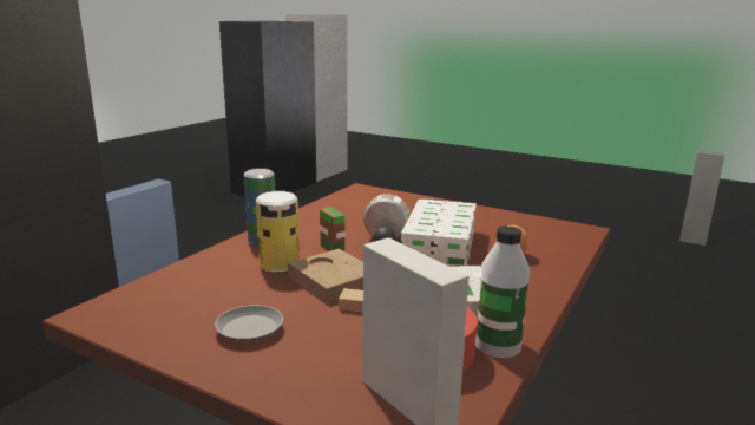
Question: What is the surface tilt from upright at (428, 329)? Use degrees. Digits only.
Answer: 0

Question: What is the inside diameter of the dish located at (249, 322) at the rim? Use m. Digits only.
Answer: 0.086

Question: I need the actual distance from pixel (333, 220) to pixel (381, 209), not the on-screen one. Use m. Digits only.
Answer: 0.108

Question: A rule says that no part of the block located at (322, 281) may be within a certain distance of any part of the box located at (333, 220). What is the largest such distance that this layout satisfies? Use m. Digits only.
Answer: 0.027

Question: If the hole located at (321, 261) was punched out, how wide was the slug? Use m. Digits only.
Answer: 0.039

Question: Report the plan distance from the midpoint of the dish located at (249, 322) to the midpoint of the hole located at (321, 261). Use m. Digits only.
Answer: 0.191

